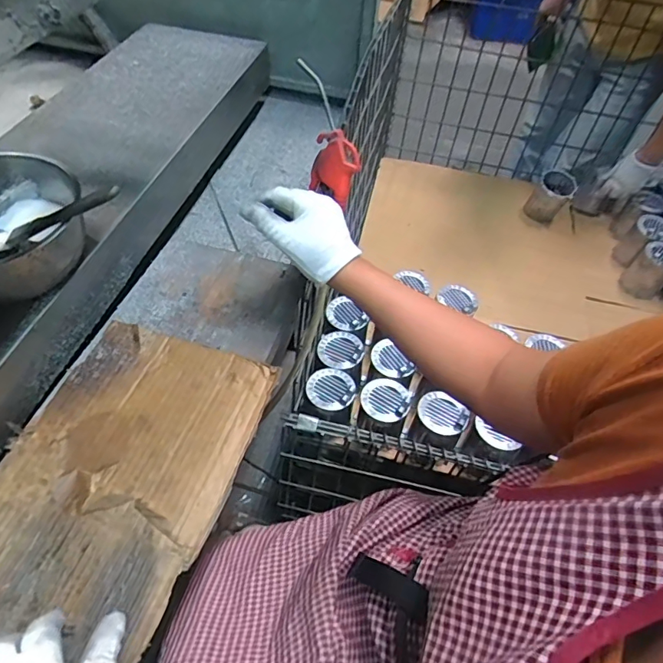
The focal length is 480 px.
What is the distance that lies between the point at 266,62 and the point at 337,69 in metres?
0.159

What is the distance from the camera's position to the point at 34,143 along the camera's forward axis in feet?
2.258

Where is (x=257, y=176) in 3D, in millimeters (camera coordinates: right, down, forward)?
(-135, -284, 875)

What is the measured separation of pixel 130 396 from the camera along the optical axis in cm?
49.4

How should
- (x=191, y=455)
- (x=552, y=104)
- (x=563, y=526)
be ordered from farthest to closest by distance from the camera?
(x=552, y=104) → (x=191, y=455) → (x=563, y=526)

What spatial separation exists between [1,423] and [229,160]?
0.604 m

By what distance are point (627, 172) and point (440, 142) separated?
0.503 m

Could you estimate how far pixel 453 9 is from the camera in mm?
2288

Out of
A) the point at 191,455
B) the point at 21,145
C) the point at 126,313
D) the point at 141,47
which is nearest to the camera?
the point at 191,455

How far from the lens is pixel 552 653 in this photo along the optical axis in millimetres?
231

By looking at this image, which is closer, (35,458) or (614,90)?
(35,458)

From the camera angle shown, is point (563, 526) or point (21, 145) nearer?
point (563, 526)

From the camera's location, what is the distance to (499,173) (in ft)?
4.475

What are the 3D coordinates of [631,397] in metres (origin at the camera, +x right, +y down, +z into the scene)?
(0.166, 0.036, 0.265)

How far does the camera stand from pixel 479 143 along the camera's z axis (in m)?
1.993

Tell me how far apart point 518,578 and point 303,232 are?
0.346 meters

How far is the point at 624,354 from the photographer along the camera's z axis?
282 millimetres

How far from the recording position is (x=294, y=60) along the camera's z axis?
1.045 m

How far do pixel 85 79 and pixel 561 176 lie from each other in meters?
1.085

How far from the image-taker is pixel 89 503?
1.419 feet

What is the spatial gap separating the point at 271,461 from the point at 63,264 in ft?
2.914

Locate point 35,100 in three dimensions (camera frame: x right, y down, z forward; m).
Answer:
(-0.593, -0.462, 0.959)

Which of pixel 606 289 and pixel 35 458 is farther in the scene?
pixel 606 289
